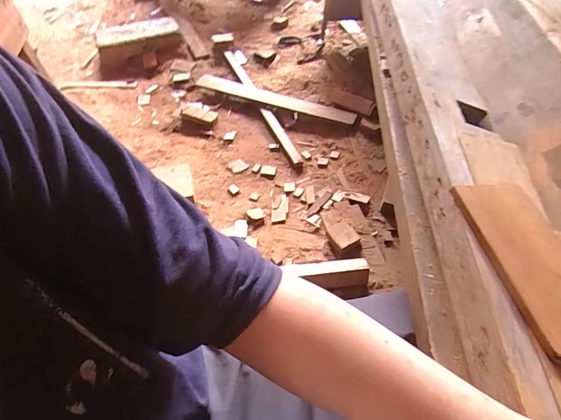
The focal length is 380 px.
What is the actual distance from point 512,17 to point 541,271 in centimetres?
46.4

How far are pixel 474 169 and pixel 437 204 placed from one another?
0.068 m

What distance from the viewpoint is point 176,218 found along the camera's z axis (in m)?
0.277

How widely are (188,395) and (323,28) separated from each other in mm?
1274

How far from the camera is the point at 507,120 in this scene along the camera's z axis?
1.923ft

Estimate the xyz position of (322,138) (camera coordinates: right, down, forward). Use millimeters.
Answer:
(115, -197, 1035)

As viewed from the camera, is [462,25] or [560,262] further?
[462,25]

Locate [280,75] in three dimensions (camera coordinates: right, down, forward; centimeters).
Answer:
(0.1, -43.2, 120.9)

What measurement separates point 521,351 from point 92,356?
0.376 meters

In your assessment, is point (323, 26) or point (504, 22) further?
point (323, 26)

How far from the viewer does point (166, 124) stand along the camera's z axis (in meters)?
1.126

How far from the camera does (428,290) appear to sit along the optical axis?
0.452m

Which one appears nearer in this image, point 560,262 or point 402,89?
point 560,262

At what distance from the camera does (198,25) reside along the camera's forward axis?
149.7 centimetres

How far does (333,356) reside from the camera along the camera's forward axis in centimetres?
28.3

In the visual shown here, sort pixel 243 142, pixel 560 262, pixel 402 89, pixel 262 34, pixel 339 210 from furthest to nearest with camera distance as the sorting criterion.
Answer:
1. pixel 262 34
2. pixel 243 142
3. pixel 339 210
4. pixel 402 89
5. pixel 560 262

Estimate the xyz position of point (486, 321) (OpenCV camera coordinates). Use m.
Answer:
(0.206, 0.112, 0.378)

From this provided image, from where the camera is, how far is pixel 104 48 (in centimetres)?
130.8

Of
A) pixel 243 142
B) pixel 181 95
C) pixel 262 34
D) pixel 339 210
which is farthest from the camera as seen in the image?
pixel 262 34

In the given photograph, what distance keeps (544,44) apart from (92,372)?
72.7 centimetres

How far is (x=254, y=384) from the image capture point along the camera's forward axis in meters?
0.440

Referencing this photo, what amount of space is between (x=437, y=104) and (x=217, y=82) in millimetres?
756

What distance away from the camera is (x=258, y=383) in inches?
17.38
